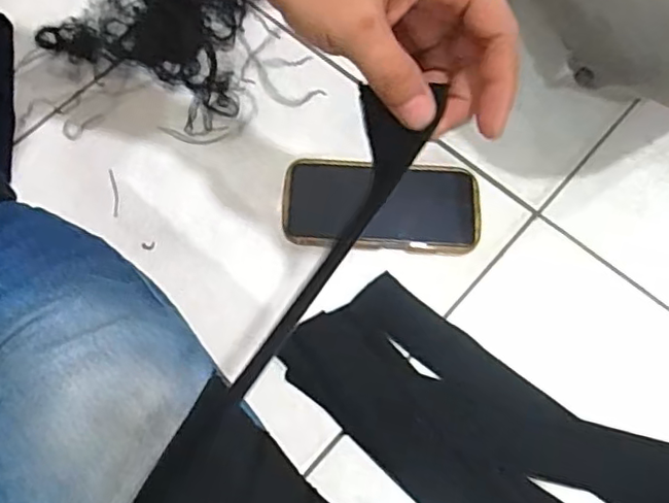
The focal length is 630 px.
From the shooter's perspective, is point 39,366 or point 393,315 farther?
point 393,315

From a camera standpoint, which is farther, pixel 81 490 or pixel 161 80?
pixel 161 80

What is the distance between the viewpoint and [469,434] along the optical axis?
19.11 inches

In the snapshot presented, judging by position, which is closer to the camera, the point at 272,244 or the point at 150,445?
the point at 150,445

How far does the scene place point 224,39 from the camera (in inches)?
24.57

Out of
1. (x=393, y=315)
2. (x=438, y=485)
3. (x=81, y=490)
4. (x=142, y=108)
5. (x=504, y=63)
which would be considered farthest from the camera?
(x=142, y=108)

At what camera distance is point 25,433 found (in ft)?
1.052

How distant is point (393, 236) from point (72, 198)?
28.4cm

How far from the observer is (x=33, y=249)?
38.0 cm

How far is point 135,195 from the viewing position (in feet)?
1.814

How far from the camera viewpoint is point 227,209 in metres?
0.552

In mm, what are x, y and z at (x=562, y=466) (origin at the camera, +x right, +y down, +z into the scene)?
(170, 161, 480)

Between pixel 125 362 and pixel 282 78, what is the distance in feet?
1.157

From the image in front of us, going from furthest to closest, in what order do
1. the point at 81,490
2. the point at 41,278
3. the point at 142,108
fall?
1. the point at 142,108
2. the point at 41,278
3. the point at 81,490

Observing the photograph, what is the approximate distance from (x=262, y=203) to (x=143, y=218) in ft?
0.348

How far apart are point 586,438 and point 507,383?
0.068 metres

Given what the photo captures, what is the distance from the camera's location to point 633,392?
1.664 ft

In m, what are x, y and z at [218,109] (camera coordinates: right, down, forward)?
(-0.109, -0.132, 0.586)

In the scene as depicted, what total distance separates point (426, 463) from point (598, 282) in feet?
0.702

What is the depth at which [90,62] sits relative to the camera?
2.009 feet

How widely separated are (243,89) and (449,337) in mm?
298

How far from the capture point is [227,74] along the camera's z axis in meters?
0.596

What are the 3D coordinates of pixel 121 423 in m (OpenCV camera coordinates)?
(-0.116, 0.093, 0.331)
